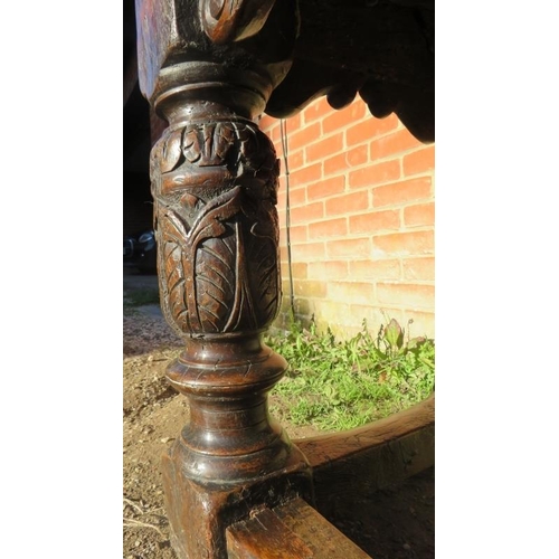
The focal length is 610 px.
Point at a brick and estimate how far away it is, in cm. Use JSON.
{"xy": [401, 191], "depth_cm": 166.9}
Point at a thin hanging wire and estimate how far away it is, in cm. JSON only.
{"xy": [286, 206], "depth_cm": 221.3}
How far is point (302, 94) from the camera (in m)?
1.088
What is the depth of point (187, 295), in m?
0.897
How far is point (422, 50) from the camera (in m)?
1.165
